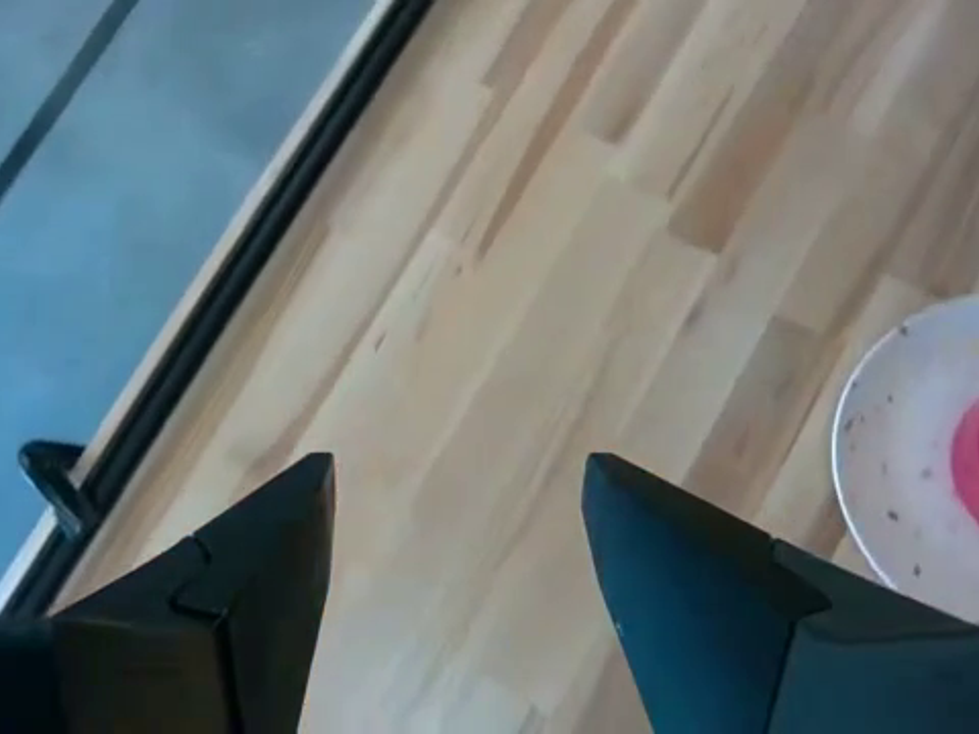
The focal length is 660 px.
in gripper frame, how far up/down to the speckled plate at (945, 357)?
67 millimetres down
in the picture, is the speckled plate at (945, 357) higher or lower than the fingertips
Higher
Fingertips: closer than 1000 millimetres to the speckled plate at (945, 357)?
Yes
